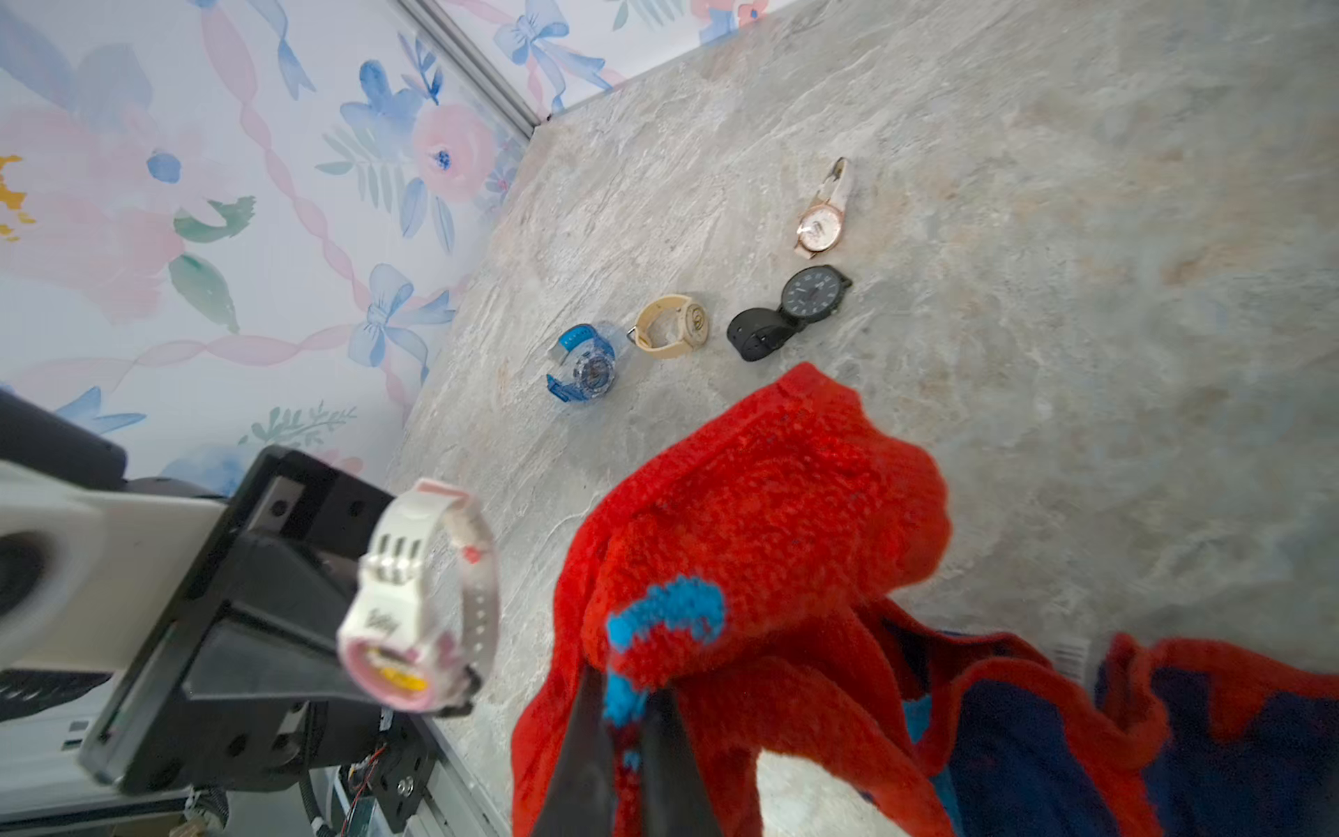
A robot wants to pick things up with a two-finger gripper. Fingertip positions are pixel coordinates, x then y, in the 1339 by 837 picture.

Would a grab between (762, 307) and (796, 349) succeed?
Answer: Yes

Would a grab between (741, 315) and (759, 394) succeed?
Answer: Yes

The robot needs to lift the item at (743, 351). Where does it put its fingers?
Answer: [[720, 345], [831, 334]]

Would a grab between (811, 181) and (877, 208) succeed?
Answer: Yes

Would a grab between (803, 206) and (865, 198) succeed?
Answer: Yes

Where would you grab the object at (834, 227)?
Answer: [[787, 216], [884, 195]]

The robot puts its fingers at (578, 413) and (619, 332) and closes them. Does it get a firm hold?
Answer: Yes

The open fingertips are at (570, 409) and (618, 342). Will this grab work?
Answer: Yes

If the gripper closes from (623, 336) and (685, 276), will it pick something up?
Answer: No

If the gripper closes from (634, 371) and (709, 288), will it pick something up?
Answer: Yes

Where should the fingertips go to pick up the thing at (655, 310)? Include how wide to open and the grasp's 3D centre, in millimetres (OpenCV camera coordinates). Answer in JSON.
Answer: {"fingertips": [[646, 369], [697, 293]], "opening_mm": 73, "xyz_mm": [27, -68, 395]}

